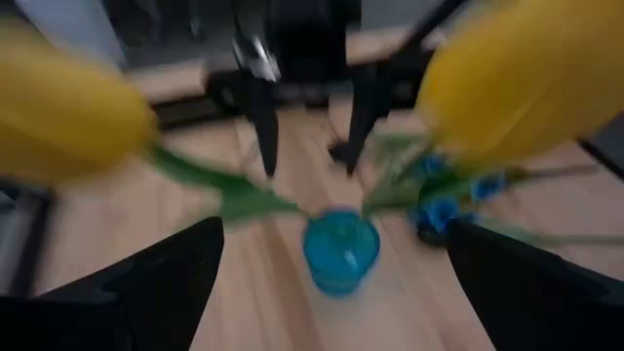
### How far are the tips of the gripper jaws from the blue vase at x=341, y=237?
It measures 17.2 cm.

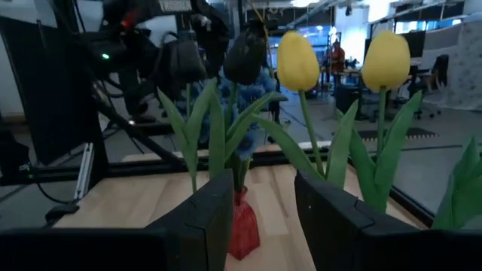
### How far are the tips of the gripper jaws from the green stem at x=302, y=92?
It measures 10.7 cm.

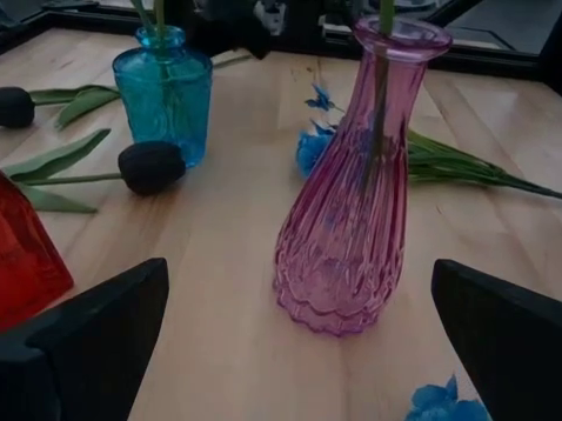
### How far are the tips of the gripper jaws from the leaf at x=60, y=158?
It measures 22.9 cm.

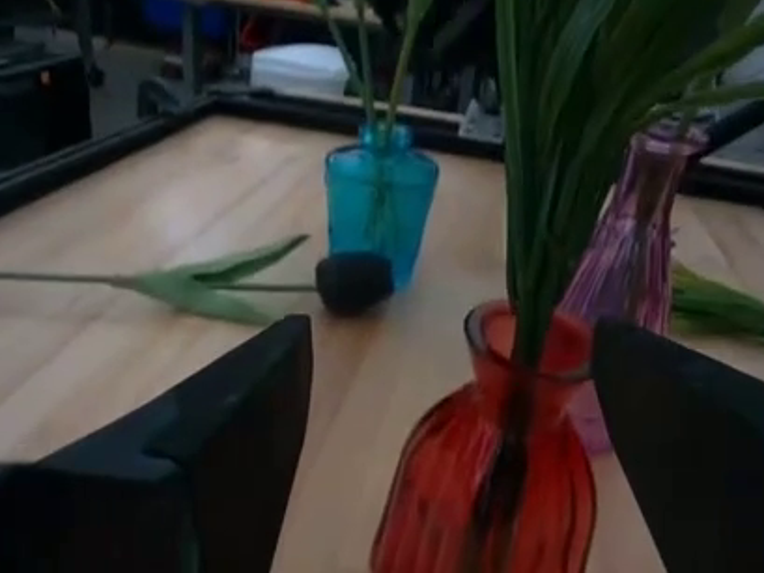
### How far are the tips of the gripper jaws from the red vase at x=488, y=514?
It measures 7.6 cm.

